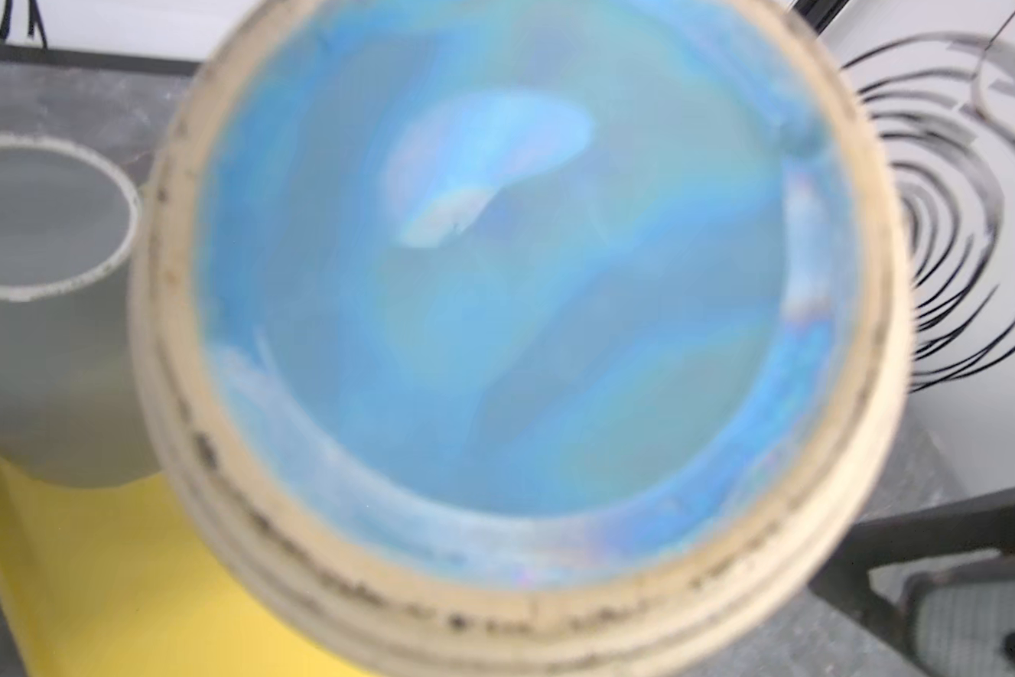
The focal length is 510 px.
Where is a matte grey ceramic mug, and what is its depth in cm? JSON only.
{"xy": [8, 215], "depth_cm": 13.7}
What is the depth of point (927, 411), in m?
0.520
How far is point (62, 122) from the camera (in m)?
0.261
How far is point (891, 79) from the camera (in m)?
0.495
